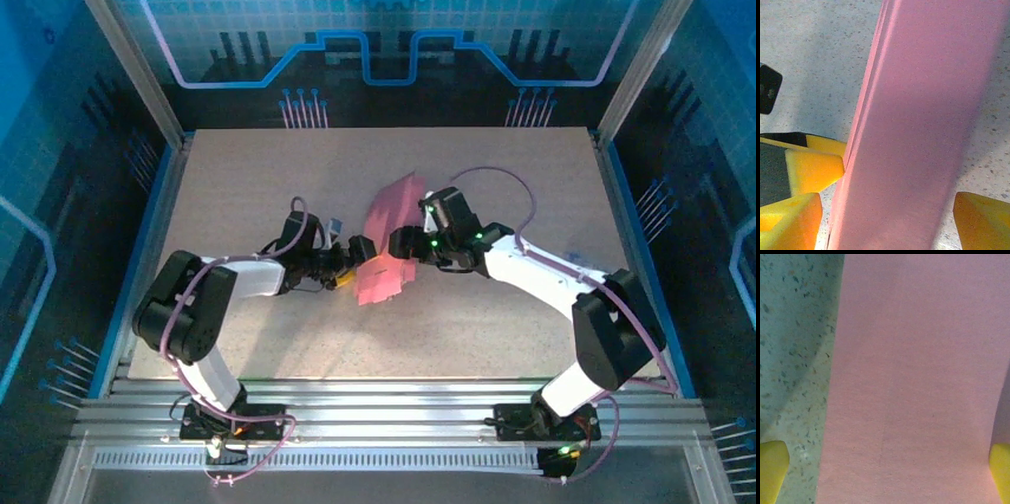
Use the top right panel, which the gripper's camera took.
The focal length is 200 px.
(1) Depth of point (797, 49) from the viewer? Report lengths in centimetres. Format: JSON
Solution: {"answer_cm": 33.6}
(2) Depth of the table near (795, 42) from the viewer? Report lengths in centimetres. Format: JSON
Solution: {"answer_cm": 33.9}
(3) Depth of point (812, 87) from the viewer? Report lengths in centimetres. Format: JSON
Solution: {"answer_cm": 30.8}
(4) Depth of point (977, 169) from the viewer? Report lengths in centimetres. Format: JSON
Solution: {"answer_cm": 17.7}
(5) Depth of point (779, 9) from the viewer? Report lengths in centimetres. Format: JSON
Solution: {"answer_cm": 37.3}
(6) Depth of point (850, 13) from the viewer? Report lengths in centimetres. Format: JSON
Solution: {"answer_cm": 27.4}
